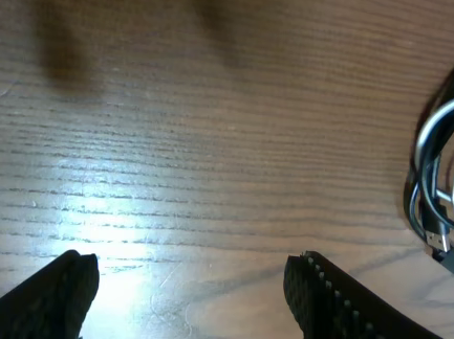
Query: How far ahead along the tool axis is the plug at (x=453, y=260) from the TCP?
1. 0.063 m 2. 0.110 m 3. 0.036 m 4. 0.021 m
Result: 2.
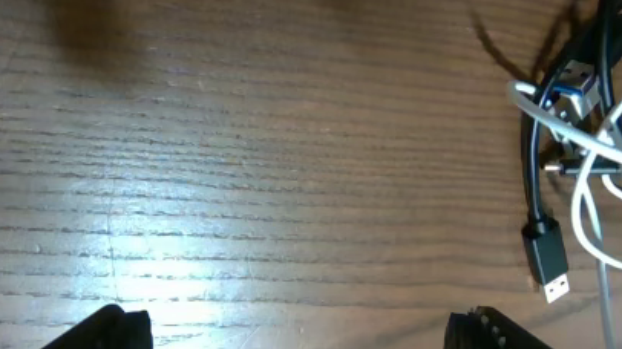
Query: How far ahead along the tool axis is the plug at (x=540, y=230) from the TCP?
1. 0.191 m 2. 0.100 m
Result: 2.
